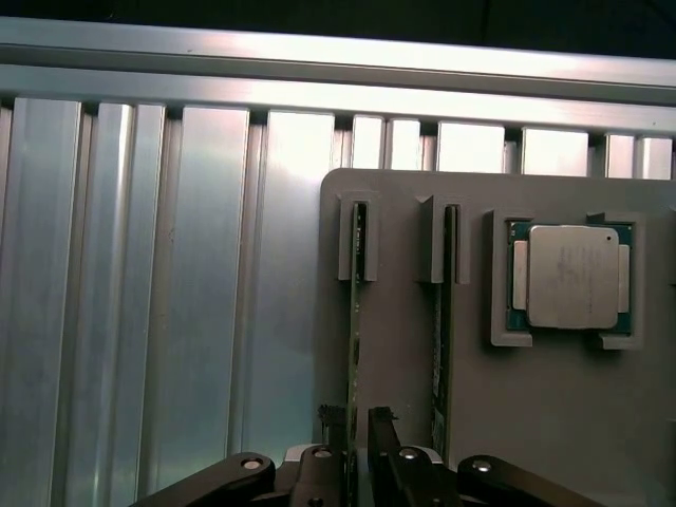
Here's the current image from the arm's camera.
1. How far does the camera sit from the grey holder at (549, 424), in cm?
approx. 18.1 cm
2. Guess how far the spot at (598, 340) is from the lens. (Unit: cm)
approx. 17.5 cm
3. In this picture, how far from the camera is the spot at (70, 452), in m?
approx. 0.189 m
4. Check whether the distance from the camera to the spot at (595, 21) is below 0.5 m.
no
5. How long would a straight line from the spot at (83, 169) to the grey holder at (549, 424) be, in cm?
approx. 24.1 cm
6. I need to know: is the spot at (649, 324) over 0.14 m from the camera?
yes
